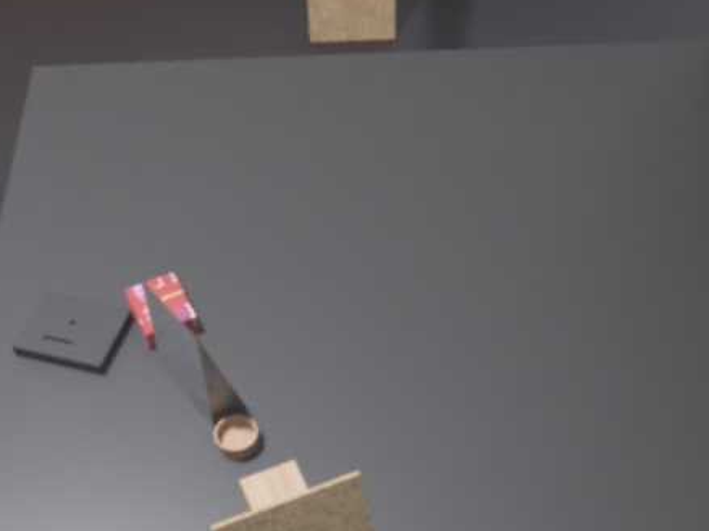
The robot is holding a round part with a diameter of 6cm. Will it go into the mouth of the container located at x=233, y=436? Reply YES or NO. NO
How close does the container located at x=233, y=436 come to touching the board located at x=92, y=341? About 13cm
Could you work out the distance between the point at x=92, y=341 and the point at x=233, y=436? About 17cm
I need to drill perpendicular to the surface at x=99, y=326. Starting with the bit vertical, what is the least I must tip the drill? About 0°
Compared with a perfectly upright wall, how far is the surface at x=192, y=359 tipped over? About 0°
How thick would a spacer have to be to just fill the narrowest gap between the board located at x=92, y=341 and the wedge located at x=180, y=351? About 5cm
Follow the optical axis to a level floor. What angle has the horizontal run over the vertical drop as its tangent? About 42°
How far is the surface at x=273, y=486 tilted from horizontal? About 0°
